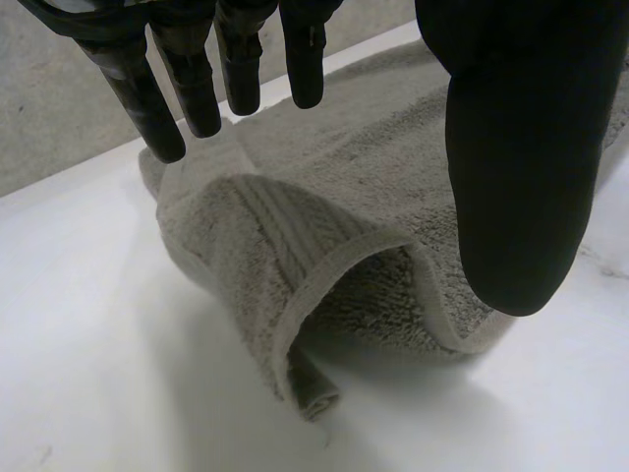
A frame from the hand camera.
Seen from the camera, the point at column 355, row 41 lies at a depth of 83.7cm.
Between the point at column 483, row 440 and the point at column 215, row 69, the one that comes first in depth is the point at column 483, row 440.
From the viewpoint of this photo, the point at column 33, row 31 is 53.5cm away.
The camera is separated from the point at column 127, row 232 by 34.2cm.
